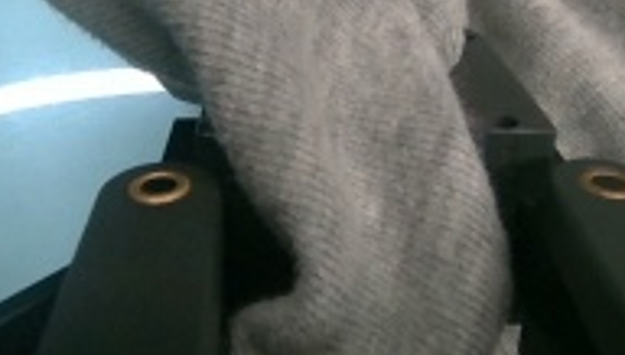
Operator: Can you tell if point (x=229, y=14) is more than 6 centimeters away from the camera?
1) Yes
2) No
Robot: 1) Yes
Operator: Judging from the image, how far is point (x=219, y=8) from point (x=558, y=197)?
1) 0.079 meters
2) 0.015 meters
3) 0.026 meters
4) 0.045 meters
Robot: 4) 0.045 meters
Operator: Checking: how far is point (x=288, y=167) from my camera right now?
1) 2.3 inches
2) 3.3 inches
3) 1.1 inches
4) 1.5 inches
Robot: 2) 3.3 inches
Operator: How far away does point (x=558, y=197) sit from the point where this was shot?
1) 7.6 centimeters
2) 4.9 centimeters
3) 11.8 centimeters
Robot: 1) 7.6 centimeters
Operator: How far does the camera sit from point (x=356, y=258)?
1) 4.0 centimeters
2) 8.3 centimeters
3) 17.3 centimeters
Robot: 2) 8.3 centimeters
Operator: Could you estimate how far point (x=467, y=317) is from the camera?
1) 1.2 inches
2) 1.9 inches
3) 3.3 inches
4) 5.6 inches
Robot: 3) 3.3 inches
